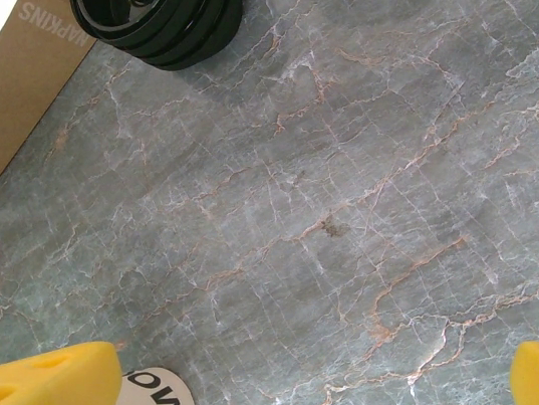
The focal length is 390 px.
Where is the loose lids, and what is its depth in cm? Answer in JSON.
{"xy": [159, 9], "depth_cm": 20.1}
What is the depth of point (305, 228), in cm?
23.4
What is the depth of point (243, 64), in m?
0.253
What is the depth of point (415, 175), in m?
0.213
